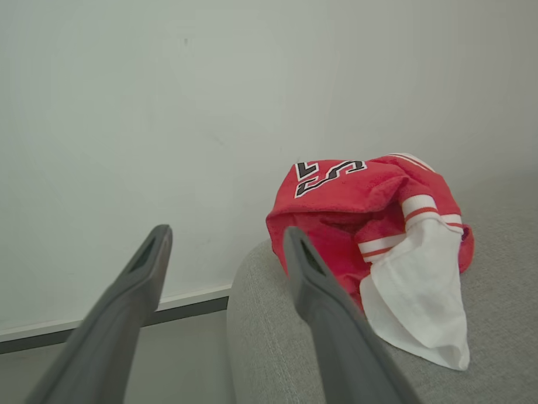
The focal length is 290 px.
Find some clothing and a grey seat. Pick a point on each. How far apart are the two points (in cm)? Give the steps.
Clothing: pixel (374, 208), depth ≈ 20.5 cm
Grey seat: pixel (535, 276), depth ≈ 21.3 cm
Offset in the image plane ≈ 14.6 cm
Depth offset = 21.3 - 20.5 = 0.8 cm
Total distance = sqrt(offset in the image plane^2 + depth offset^2) = sqrt(14.6^2 + 0.8^2) = 14.6 cm
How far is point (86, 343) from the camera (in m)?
0.06
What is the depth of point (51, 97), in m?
0.46
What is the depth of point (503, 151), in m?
0.63
